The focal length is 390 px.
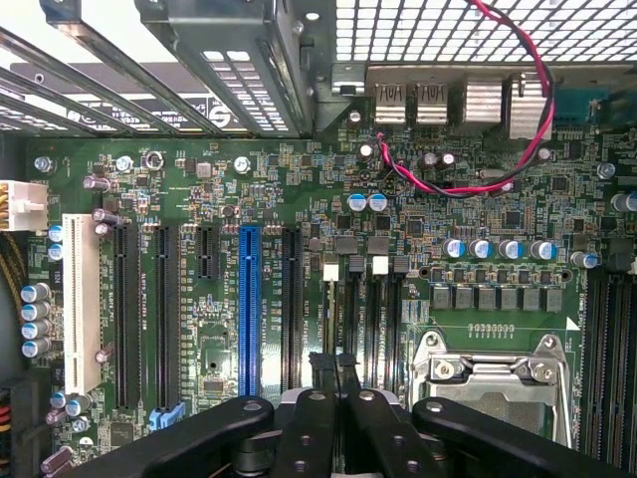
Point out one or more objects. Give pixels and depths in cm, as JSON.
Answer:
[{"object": "processor socket", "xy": [492, 373], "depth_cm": 18.2}, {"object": "motherboard", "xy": [298, 199], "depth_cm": 18.9}]

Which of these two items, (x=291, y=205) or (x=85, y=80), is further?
(x=291, y=205)

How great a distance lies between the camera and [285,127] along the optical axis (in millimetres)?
170

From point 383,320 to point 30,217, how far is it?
175 mm

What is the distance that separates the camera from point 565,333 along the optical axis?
0.610 feet

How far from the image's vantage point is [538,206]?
184 mm

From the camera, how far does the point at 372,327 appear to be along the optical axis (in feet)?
0.62

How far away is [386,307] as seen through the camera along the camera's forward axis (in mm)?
188

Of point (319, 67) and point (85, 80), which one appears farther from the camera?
point (319, 67)

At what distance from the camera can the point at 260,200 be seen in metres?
0.19

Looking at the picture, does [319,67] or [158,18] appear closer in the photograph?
[158,18]

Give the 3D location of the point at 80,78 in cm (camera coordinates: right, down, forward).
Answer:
(-7.1, -5.0, 11.7)

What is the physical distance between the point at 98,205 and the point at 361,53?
0.14m

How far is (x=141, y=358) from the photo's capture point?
0.20 m

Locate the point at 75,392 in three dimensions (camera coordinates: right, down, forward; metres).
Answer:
(-0.115, 0.071, 0.184)

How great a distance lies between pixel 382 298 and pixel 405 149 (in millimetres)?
71

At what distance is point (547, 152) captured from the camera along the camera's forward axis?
0.17m

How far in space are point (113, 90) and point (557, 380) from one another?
0.729ft
